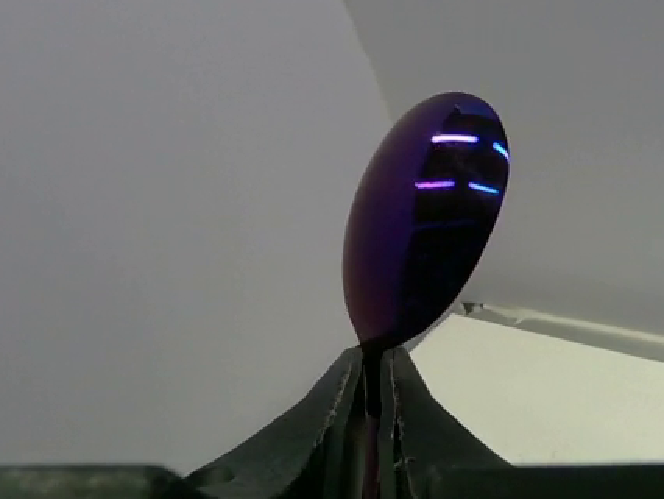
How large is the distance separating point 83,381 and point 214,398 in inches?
3.65

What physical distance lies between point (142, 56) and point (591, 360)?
373mm

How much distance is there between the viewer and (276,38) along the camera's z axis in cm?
46.5

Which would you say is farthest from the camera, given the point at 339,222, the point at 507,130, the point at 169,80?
the point at 339,222

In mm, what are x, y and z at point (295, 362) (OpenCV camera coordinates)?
(-28, 91, 495)

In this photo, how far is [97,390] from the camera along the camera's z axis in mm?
413

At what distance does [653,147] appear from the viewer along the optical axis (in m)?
0.372

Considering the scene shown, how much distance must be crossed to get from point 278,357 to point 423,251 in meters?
0.384

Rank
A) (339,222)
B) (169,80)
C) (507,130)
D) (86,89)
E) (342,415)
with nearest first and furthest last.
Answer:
(342,415), (86,89), (169,80), (507,130), (339,222)

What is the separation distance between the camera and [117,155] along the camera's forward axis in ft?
1.341

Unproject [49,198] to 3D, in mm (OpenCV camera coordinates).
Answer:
(-168, -30, 388)

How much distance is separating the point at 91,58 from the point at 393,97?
237mm

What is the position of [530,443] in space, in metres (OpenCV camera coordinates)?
(0.131, 0.128, 0.389)

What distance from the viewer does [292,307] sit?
1.609ft

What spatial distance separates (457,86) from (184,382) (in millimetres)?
298

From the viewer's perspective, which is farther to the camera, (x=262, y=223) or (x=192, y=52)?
(x=262, y=223)

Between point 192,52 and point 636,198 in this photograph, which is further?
point 192,52

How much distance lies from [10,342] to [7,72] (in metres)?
0.156

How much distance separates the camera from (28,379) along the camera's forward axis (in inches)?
15.32

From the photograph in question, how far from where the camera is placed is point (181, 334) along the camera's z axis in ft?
1.448

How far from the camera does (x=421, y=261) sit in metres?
0.118

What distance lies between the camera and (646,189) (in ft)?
1.285

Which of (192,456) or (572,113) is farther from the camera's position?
(192,456)
